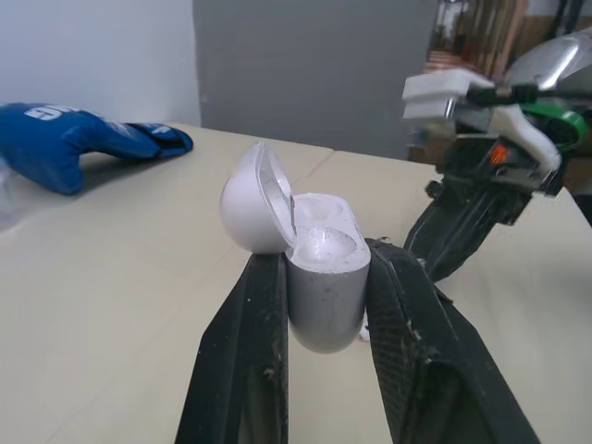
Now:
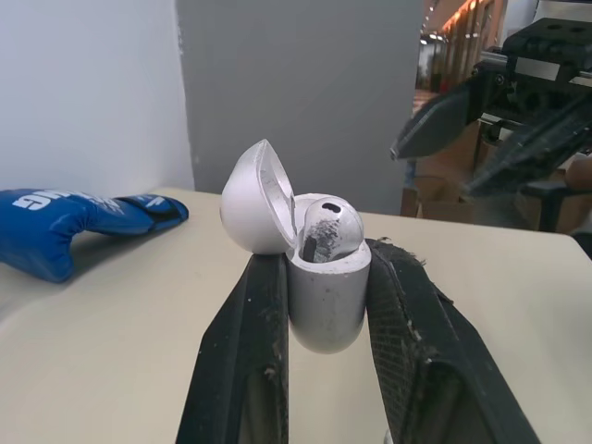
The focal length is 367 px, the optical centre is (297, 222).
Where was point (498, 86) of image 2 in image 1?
moved
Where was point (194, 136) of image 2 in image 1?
[204, 71]
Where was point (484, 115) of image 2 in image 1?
moved
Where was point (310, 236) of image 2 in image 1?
moved
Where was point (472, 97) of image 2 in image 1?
moved
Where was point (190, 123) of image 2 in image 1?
[200, 57]
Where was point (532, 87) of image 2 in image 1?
moved
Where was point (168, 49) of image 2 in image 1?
out of view
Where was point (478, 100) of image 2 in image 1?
moved
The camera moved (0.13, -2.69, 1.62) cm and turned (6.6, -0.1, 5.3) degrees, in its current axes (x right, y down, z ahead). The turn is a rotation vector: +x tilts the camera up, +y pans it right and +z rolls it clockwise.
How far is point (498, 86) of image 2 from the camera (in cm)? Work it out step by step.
Match in image 1: it moved, so can't triangulate
Depth ≈ 18.1 cm
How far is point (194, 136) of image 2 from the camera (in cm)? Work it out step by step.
Match in image 1: (204, 71)
Lens distortion: small
Without the rotation = (204, 71) rotated by (-6.6, 0.1, -5.3) degrees = (197, 127)
Parallax in y = 127 − 136 = -9 px, too small to triangulate
Depth ≈ 90.1 cm
